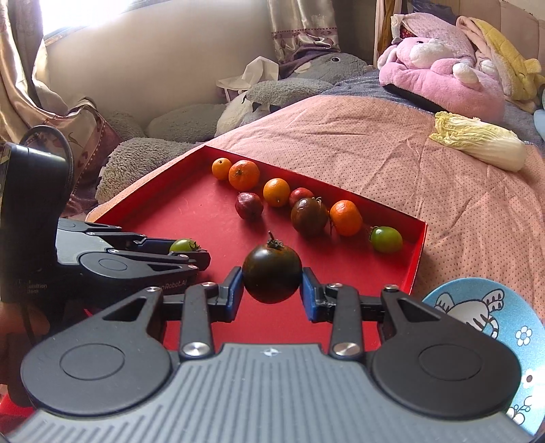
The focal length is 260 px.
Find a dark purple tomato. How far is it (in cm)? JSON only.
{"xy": [272, 274], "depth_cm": 12.6}
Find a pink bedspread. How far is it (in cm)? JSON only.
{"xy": [391, 150], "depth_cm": 38.8}
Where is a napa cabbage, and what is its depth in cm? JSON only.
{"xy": [476, 146], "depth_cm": 34.5}
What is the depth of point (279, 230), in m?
0.288
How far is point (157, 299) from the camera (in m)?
0.078
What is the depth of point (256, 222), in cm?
30.1
